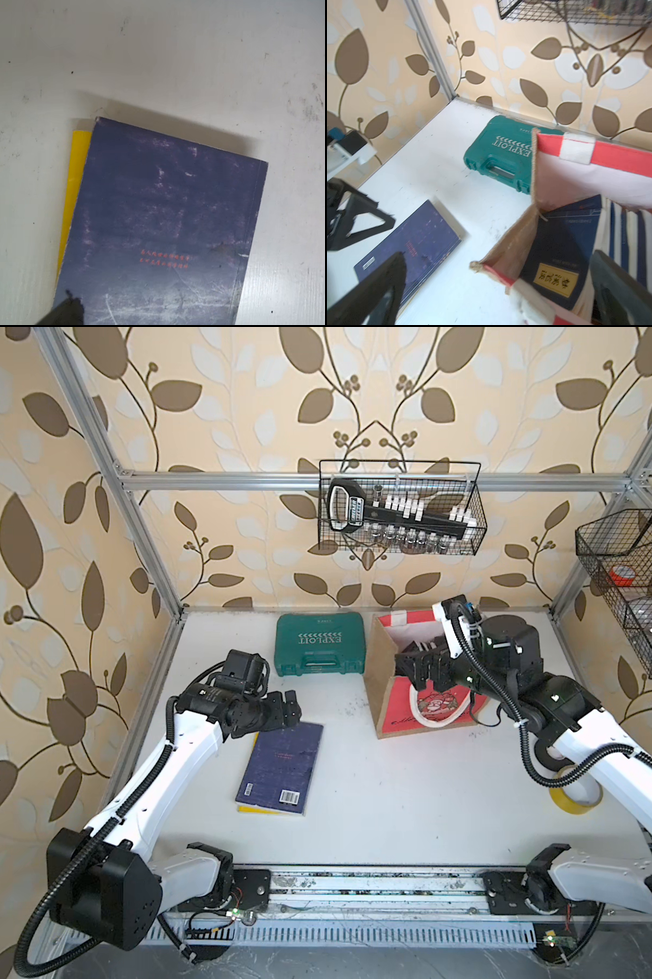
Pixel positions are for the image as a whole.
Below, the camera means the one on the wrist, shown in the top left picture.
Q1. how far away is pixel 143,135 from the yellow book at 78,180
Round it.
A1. 6 centimeters.

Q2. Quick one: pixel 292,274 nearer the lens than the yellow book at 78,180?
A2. No.

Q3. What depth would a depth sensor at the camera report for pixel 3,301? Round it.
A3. 24 centimeters.

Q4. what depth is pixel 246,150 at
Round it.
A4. 25 centimeters.

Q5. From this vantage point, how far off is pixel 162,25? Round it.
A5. 24 centimeters.

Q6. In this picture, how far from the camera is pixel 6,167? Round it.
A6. 23 centimeters.

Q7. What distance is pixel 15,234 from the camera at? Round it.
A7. 24 centimeters.

